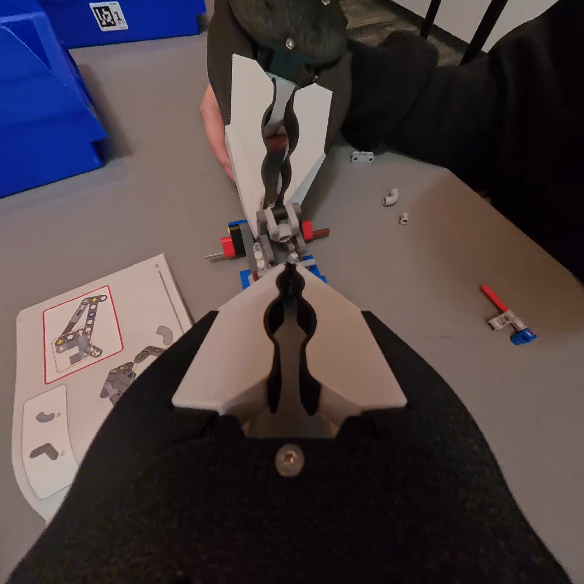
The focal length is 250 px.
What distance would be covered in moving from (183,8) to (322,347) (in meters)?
0.60

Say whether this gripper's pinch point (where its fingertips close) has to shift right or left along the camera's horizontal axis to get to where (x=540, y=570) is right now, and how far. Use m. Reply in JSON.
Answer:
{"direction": "right", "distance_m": 0.041}

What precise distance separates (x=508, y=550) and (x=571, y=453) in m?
0.18

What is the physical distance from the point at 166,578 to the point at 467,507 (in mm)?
51

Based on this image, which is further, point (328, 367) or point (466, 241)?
point (466, 241)

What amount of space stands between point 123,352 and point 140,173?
179 millimetres

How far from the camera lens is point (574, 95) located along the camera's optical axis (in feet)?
0.61

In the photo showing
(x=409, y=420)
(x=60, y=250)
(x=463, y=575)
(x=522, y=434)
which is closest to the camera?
(x=463, y=575)

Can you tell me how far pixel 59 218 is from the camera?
0.21 meters

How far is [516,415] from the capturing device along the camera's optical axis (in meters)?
0.16

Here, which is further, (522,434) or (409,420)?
(522,434)

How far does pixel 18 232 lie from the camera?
204 mm

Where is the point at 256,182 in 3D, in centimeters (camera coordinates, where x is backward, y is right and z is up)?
(-14.7, -2.1, 6.6)

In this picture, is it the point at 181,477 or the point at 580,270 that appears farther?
the point at 580,270

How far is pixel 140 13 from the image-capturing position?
0.39 meters

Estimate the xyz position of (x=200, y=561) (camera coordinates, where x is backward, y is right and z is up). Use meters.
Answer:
(-0.038, -0.014, -0.042)

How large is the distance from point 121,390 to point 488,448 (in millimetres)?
174

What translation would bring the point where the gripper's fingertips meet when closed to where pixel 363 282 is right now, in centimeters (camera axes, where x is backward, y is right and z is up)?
(-4.5, 5.7, -0.7)

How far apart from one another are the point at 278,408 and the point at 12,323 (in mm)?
195

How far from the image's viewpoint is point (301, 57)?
150 millimetres

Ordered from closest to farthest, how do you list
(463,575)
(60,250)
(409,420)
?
(463,575) → (409,420) → (60,250)

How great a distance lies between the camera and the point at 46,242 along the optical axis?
0.20 m

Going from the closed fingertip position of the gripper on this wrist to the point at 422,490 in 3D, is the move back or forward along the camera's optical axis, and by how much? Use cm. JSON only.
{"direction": "back", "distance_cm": 10.7}

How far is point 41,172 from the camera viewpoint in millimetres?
218

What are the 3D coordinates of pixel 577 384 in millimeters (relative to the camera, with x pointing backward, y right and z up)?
(-169, 196, -63)

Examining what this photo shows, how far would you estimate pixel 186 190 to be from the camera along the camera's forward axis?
0.764 ft

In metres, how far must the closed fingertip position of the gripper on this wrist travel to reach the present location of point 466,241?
0.17
